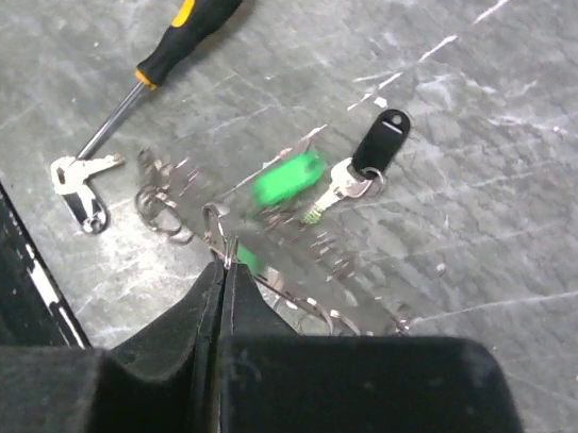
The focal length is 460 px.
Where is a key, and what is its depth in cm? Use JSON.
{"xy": [346, 187], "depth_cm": 29.8}
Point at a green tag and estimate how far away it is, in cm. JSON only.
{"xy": [296, 173], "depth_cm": 29.5}
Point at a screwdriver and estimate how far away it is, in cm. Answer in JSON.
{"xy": [211, 3], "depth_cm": 29.8}
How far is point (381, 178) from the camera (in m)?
0.294
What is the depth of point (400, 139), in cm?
29.2
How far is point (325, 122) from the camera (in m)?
0.304
